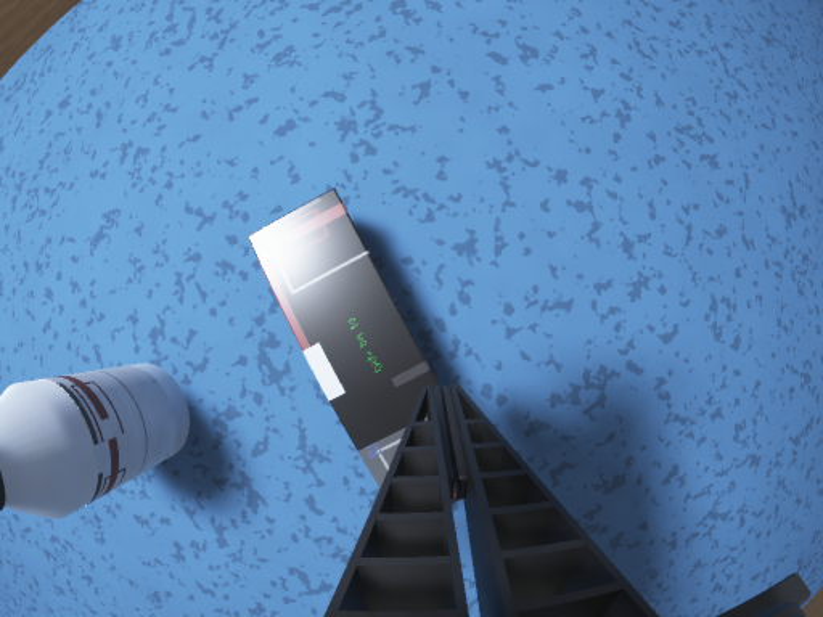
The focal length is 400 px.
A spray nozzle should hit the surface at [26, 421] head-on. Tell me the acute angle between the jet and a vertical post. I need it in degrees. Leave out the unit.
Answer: 60
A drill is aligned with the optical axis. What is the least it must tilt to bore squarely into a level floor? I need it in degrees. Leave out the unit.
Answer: 2
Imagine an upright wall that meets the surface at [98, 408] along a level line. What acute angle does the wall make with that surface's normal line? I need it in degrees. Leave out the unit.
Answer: 90
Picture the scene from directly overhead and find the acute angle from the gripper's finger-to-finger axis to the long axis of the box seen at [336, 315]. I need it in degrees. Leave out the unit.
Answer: 63
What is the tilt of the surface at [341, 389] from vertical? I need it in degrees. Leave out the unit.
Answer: 90
